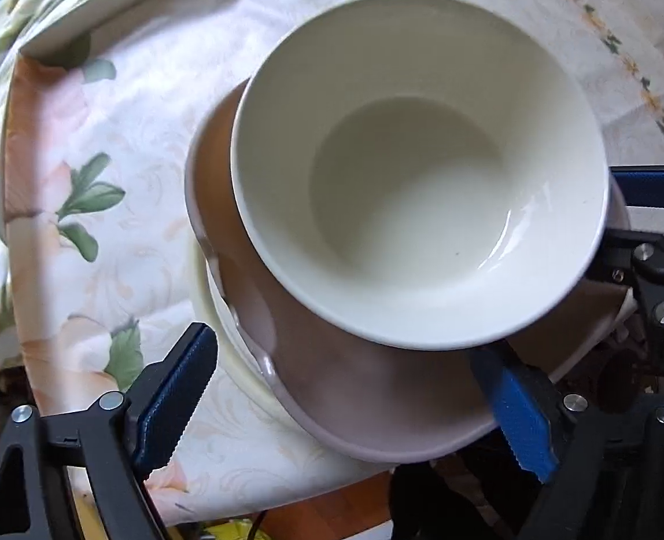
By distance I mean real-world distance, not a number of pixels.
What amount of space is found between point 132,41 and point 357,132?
0.768 feet

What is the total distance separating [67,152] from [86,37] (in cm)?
12.9

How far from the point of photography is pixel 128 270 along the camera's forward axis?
19.1 centimetres

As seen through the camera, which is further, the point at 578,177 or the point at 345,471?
the point at 345,471

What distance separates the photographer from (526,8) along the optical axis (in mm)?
199

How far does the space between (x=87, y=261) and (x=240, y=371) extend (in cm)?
12.7

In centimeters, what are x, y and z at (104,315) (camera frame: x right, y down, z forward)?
(-14.0, 3.1, 18.7)

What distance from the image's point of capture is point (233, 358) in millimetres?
174

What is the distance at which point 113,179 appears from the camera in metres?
0.200

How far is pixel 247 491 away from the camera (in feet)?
0.585

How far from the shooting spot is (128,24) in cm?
21.4

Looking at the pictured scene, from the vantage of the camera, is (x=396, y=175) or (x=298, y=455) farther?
(x=298, y=455)

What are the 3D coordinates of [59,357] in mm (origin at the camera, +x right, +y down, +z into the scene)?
(-180, 63, 180)

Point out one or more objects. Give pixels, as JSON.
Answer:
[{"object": "cream bowl", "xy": [421, 178]}, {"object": "pink plate", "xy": [391, 411]}]

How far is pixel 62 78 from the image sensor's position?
0.710 feet

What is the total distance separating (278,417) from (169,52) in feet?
0.819

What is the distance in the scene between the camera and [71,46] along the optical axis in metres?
0.218
